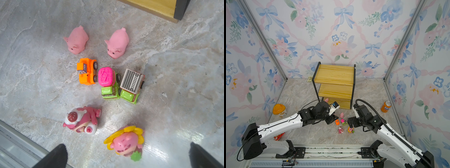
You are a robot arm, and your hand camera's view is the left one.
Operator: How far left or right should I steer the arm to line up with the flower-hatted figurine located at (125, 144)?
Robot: Roughly 3 millimeters to the left for the flower-hatted figurine located at (125, 144).
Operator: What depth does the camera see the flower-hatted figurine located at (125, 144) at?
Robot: Close to 165 millimeters.
